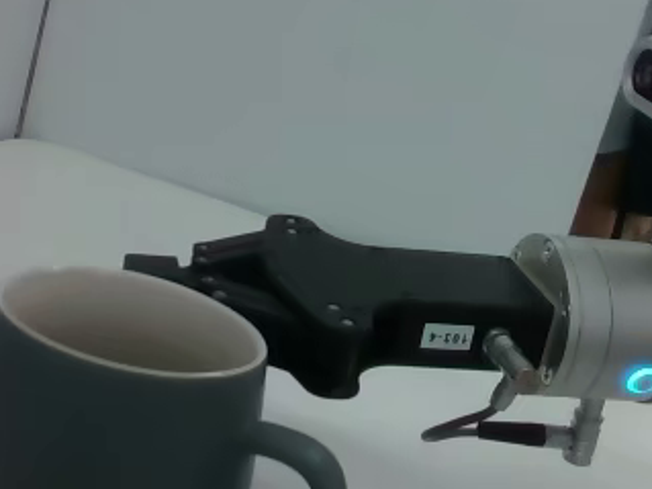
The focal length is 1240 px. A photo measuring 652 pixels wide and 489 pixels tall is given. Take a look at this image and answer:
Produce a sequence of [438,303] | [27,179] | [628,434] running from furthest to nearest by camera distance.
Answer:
[27,179] > [628,434] > [438,303]

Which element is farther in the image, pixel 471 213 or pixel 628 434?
pixel 471 213

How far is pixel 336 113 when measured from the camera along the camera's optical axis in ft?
2.76

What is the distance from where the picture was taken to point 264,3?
83.8cm

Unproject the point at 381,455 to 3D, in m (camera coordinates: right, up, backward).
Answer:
(0.023, -0.089, -0.529)

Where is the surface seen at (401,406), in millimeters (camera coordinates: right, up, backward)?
(35, -76, -588)

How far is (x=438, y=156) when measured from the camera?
0.83m

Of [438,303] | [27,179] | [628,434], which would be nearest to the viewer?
[438,303]

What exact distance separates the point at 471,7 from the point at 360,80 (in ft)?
0.28

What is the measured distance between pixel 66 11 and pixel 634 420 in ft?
1.58

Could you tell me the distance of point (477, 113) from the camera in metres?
0.81

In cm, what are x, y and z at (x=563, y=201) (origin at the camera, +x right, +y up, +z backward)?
(15.3, 2.8, -81.5)

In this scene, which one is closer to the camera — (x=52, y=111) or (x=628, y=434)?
(x=628, y=434)

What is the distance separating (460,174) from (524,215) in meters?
0.05

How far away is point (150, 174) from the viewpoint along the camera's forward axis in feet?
2.91

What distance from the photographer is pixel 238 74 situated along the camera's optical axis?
0.85 meters

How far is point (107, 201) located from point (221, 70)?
0.424 feet

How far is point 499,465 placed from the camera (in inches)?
21.80

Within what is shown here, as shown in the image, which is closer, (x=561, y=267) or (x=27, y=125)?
(x=561, y=267)

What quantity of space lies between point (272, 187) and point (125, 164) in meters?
0.11

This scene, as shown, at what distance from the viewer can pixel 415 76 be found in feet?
2.69

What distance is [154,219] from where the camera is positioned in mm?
790

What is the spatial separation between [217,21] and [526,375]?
494 mm
